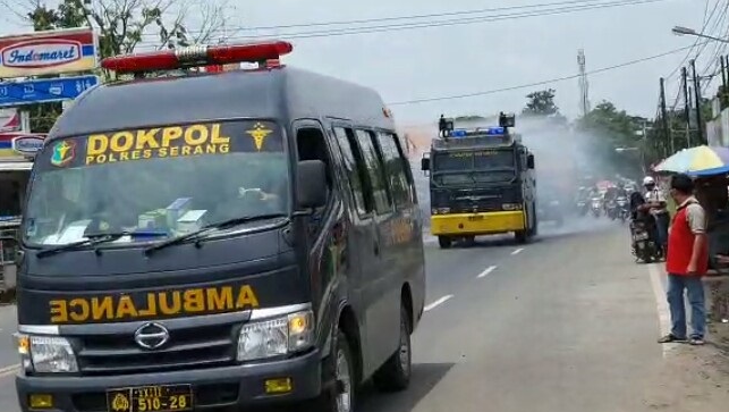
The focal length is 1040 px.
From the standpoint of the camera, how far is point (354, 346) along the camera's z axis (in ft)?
23.2

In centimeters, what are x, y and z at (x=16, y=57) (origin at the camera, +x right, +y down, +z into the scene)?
(-1096, -468, 3284)

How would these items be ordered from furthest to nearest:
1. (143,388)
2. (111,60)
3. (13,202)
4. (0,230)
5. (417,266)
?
(13,202) > (0,230) > (417,266) > (111,60) > (143,388)

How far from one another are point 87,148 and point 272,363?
1.89 meters

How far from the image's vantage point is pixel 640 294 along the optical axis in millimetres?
15637

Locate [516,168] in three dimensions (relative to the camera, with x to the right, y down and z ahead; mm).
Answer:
(4146, -1021, 28482)

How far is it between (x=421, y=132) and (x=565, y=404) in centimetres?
4520

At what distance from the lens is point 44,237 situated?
6.25 meters

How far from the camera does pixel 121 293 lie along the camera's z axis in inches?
231

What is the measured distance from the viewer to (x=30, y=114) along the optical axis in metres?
44.6

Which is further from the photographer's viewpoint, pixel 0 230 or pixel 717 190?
pixel 0 230

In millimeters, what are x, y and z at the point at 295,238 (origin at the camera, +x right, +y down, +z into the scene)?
(-401, 191, 6049)

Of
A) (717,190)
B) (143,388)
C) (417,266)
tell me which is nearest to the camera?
(143,388)

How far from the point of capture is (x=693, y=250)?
10.5m

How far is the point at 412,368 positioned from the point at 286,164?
438 cm

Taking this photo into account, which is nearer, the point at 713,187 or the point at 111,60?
the point at 111,60

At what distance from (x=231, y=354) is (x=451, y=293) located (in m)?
11.5

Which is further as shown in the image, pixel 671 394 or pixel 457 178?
pixel 457 178

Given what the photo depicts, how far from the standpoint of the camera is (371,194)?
8102 millimetres

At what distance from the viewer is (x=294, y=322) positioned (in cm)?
592

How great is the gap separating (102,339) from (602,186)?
2343 inches

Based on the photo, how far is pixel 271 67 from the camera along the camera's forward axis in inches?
277

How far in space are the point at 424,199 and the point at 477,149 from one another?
17.1 m
